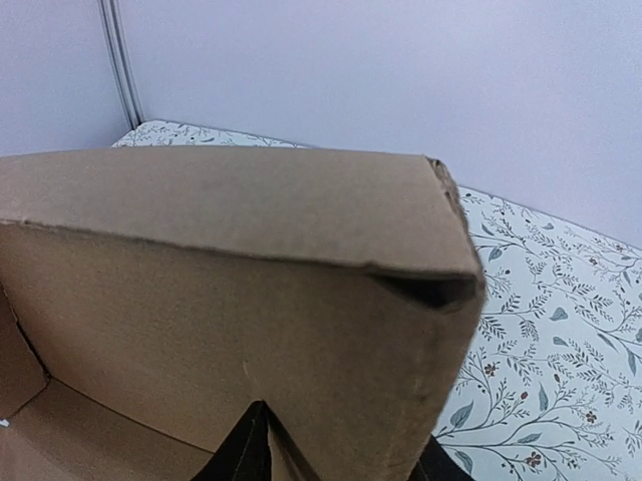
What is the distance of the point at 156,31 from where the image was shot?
518 millimetres

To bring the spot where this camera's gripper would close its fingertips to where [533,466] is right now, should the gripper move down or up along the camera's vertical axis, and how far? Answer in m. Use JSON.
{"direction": "down", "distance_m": 0.160}

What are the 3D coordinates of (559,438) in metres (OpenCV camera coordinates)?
(0.235, 0.198, 0.242)

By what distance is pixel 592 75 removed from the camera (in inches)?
12.26

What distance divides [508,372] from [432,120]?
1.155 ft

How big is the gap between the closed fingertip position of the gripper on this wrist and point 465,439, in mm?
245

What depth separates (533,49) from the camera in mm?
331

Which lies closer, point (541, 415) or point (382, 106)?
point (541, 415)

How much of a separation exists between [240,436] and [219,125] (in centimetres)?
64.3

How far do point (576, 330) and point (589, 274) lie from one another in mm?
113

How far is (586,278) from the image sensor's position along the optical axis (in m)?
0.38

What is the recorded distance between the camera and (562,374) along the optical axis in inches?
11.45

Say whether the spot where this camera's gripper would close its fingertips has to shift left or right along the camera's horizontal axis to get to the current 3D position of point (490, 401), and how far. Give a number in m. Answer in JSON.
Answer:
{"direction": "right", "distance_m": 0.162}

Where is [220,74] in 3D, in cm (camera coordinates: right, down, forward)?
(-18.2, -29.2, 54.4)

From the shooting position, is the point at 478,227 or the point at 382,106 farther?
the point at 382,106

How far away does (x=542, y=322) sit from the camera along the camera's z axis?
338 millimetres

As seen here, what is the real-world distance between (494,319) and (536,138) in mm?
265

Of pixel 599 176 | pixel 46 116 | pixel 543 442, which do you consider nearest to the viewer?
pixel 543 442

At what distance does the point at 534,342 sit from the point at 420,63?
1.246 feet

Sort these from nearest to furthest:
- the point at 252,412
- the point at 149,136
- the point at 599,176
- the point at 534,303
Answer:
the point at 252,412 < the point at 534,303 < the point at 599,176 < the point at 149,136

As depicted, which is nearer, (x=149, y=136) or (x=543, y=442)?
(x=543, y=442)

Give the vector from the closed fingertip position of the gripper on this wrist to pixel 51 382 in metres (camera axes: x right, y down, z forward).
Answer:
(-0.199, 0.052, 0.087)

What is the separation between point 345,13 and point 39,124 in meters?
0.57

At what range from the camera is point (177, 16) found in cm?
48.4

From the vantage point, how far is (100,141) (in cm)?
62.9

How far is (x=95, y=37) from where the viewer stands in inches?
20.05

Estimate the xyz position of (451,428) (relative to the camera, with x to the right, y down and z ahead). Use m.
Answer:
(0.118, 0.173, 0.264)
